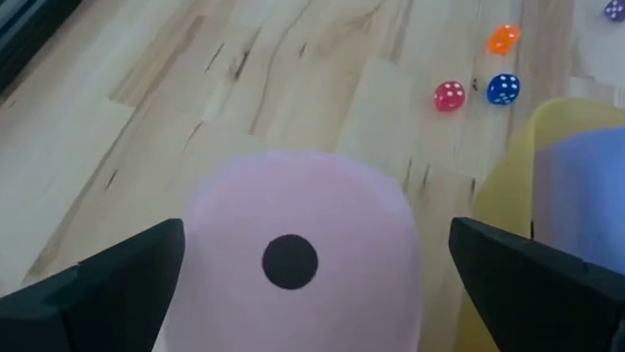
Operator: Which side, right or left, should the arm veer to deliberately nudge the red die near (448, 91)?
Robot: right
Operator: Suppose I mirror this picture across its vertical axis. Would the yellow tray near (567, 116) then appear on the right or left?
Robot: left
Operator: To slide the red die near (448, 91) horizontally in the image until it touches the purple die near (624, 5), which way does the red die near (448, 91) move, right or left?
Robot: right
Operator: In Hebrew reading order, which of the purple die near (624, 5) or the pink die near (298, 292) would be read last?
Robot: the pink die
